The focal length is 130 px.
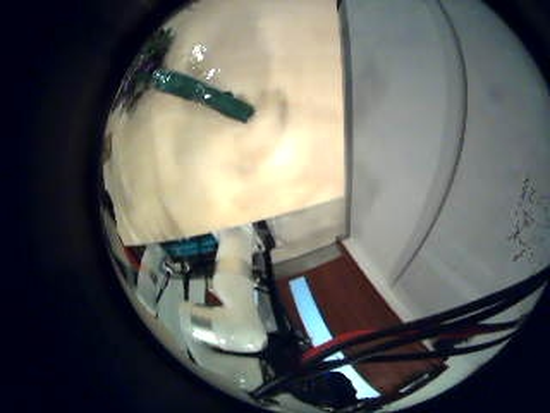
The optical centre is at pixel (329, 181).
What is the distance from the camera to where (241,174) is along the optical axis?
0.241 metres

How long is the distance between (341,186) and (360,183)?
808 mm

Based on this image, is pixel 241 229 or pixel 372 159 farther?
pixel 372 159

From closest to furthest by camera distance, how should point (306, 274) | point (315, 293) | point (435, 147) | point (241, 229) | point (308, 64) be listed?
point (308, 64), point (241, 229), point (435, 147), point (315, 293), point (306, 274)

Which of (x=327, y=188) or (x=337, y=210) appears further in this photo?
(x=337, y=210)

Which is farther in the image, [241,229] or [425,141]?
[425,141]

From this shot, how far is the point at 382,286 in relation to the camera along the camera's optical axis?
3.382 ft

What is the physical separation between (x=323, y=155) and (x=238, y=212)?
0.253 m

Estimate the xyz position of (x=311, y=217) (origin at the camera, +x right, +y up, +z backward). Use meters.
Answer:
(-0.198, -0.375, -1.322)

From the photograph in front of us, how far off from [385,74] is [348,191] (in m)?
1.028

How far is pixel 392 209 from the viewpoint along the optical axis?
2.797 ft

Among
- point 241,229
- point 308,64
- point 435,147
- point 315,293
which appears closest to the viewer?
point 308,64

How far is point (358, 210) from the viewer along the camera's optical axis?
128.5cm

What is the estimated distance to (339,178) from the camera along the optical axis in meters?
0.357

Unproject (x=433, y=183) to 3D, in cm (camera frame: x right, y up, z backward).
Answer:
(51.0, -0.6, -53.2)

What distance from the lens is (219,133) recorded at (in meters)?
0.190

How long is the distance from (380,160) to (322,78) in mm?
719

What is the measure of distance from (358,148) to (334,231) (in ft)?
3.506

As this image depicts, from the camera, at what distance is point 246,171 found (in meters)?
0.244

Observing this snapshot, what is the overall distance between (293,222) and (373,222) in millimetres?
781

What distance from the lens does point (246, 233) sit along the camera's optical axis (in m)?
0.343

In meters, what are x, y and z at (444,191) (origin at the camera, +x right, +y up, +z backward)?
(0.536, -0.047, -0.484)

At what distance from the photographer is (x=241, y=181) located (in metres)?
0.246
